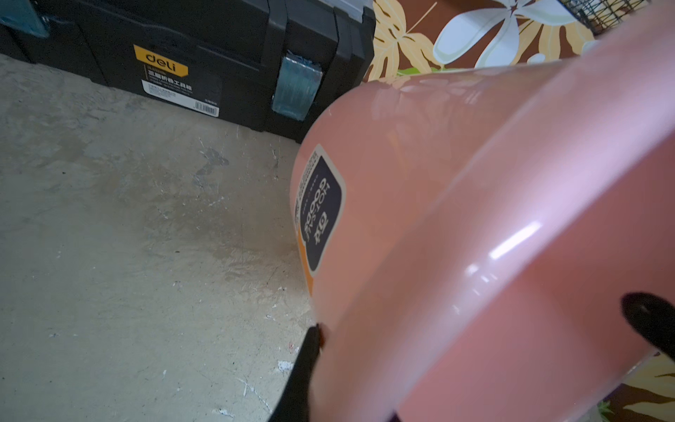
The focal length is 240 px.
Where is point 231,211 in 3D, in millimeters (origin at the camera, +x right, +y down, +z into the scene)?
(-135, 4, 308)

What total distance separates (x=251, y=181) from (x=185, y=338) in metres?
0.187

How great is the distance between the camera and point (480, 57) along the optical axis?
506 mm

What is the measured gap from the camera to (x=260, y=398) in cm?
25.2

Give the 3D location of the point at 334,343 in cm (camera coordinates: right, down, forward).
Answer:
(0.0, 3.4, 6.2)

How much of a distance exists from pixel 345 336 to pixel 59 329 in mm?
298

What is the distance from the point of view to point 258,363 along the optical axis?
26.2cm

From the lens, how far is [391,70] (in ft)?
1.754

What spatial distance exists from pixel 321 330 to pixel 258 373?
231mm

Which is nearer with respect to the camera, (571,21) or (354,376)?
(354,376)

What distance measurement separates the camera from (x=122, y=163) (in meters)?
0.275

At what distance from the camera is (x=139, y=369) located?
8.72 inches

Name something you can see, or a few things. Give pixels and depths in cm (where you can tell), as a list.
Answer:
- dark label (322,215): 9.3 cm
- bucket (474,182)
- black-and-yellow toolbox (201,48): 24.1 cm

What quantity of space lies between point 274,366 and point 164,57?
341 millimetres

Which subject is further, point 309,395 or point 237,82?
point 237,82

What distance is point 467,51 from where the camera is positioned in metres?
0.497

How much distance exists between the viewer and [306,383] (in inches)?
2.58

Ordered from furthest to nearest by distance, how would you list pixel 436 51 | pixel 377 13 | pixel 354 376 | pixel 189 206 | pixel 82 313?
pixel 436 51 → pixel 377 13 → pixel 189 206 → pixel 82 313 → pixel 354 376
